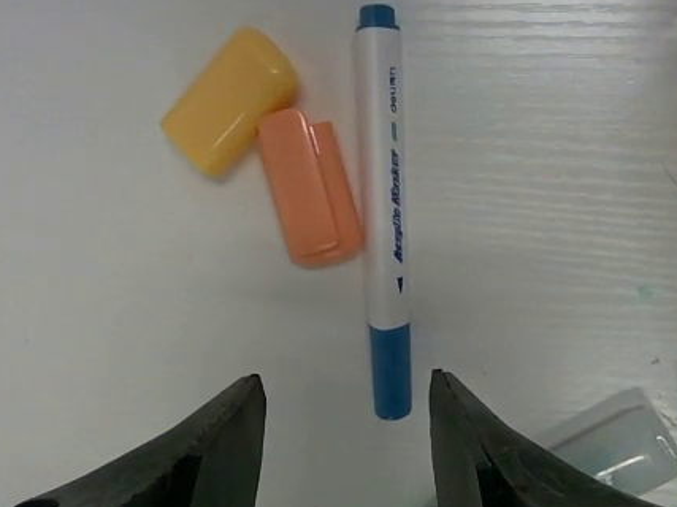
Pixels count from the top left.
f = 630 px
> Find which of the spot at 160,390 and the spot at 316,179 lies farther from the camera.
spot at 160,390
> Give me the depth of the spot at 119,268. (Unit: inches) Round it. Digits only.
9
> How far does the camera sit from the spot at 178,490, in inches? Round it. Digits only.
3
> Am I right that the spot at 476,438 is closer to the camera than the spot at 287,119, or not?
yes
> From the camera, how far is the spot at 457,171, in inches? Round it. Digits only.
7
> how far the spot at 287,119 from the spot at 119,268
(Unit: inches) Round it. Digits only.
3
